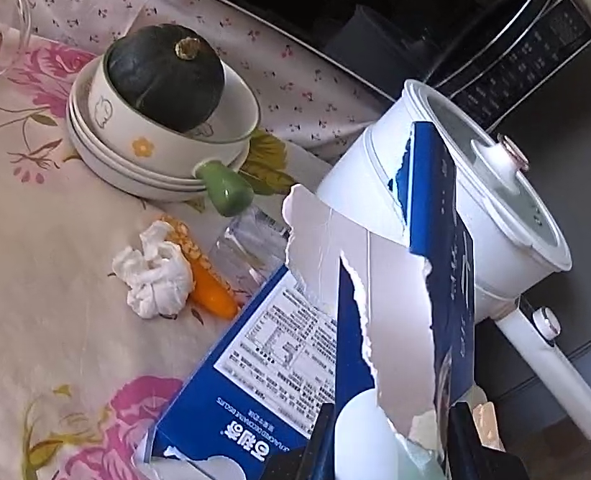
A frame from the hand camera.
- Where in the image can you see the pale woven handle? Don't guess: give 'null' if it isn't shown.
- null
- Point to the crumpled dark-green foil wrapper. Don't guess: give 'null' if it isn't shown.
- null
